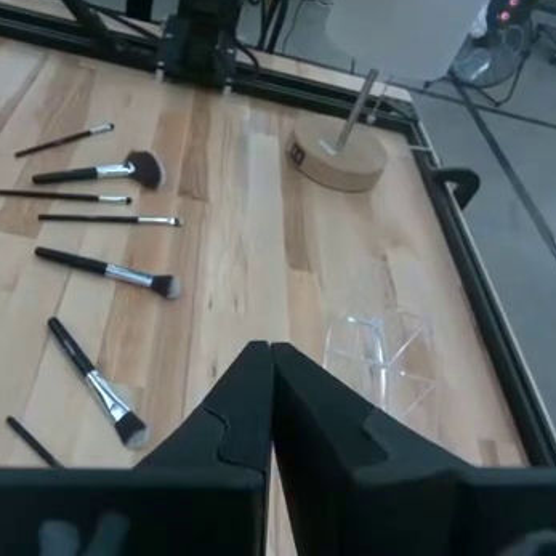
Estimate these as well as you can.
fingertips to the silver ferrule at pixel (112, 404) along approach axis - 0.254 m
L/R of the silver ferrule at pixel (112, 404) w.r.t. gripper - left
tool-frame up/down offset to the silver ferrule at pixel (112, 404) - down 0.190 m
